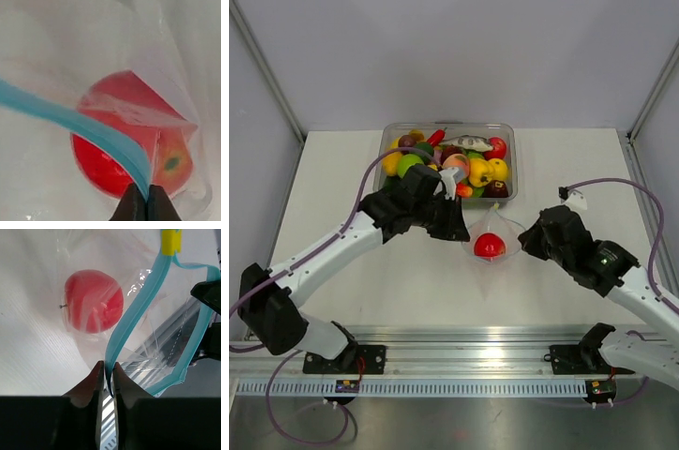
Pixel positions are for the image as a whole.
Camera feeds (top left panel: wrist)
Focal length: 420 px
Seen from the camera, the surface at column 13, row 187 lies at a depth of 47.1 centimeters.
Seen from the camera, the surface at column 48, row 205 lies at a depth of 44.2 centimeters.
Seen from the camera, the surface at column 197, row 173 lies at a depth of 34.0 centimeters.
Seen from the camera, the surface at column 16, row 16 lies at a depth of 45.7 centimeters.
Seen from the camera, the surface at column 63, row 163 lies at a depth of 42.8 centimeters.
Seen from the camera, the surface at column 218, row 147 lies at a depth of 33.0 centimeters.
